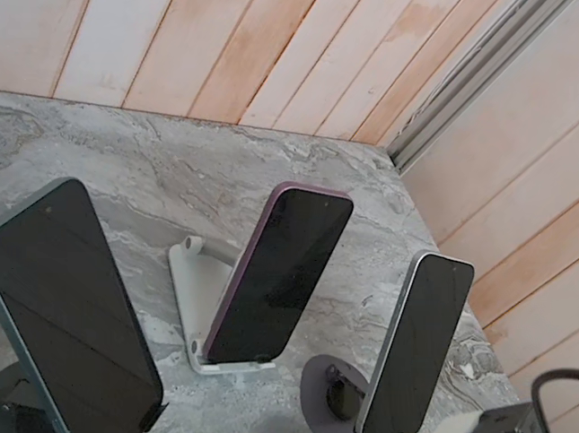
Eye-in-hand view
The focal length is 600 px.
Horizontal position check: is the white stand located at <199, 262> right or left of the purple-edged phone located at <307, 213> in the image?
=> left
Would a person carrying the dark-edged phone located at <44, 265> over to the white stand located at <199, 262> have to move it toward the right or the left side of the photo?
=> right
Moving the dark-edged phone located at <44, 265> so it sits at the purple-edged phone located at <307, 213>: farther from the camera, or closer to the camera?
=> farther
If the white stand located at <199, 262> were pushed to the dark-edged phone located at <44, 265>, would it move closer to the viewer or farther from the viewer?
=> closer
